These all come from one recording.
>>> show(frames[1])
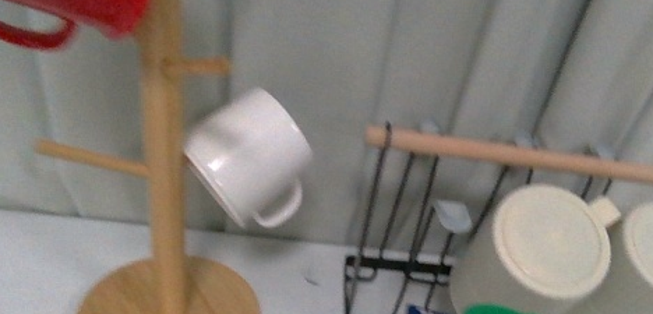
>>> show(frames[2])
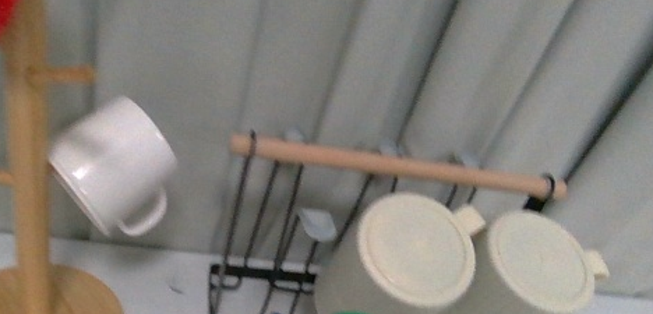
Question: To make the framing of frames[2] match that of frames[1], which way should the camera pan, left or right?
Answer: left

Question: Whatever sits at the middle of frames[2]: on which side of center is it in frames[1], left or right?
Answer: right

